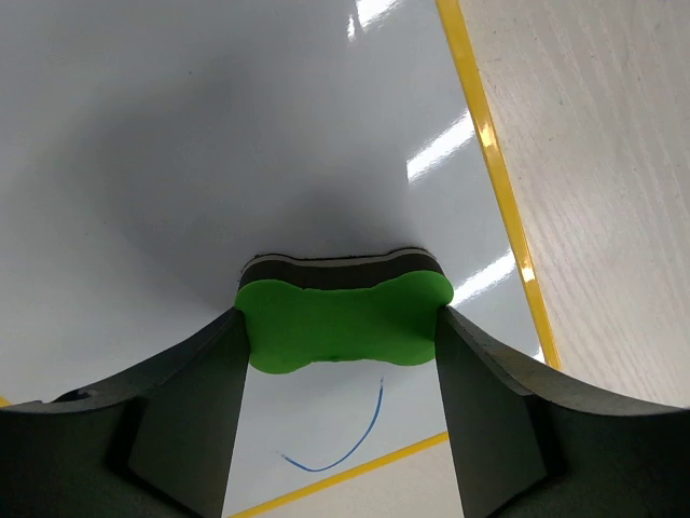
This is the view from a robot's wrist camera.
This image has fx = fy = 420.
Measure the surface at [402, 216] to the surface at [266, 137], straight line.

0.051 m

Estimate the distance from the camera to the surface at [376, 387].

0.183 m

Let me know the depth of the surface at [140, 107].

0.116 m

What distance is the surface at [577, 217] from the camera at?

0.151 m

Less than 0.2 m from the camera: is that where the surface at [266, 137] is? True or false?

true

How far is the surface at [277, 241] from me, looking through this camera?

0.142 m

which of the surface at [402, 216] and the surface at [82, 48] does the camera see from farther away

the surface at [402, 216]

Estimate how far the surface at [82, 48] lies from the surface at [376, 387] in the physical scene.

0.155 m

